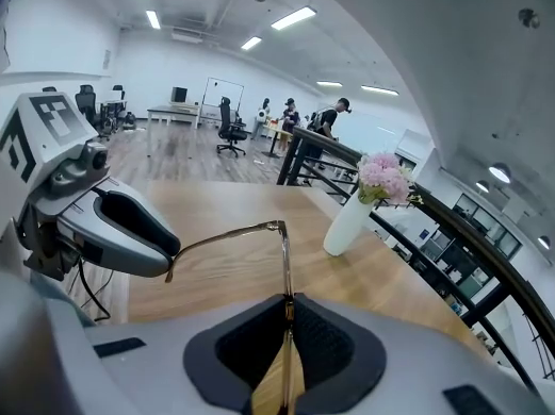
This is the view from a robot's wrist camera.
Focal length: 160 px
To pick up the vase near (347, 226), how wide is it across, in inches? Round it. 3 in
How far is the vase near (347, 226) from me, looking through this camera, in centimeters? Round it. 39 cm
